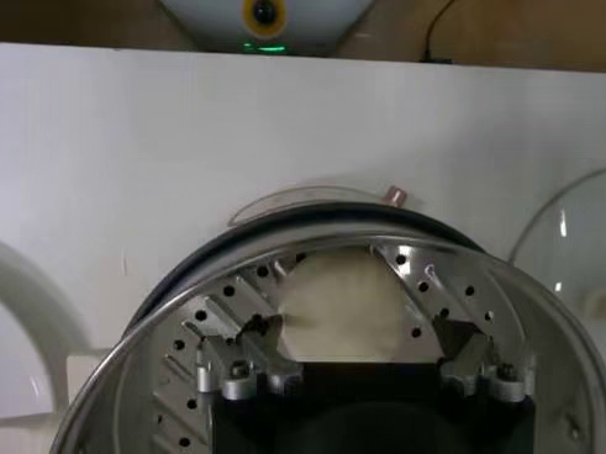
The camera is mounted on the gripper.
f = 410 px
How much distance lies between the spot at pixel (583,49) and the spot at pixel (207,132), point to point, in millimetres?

about 1176 mm

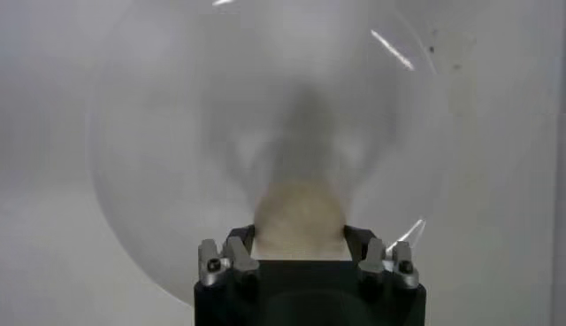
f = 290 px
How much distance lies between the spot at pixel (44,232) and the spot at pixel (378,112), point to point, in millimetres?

about 323 mm

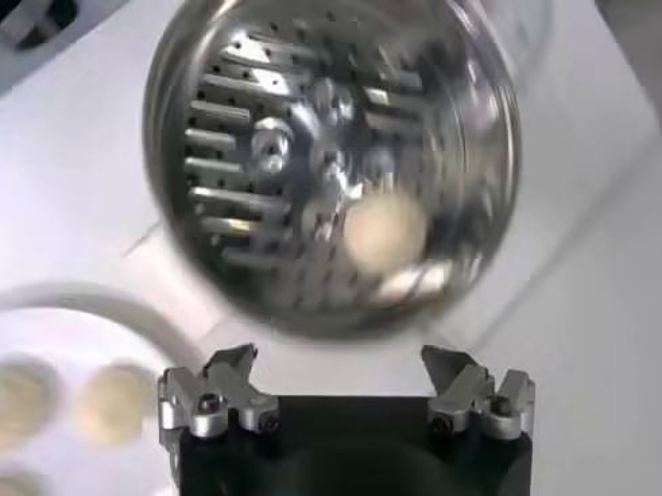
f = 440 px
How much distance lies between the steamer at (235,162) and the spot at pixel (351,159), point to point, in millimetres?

about 106 mm

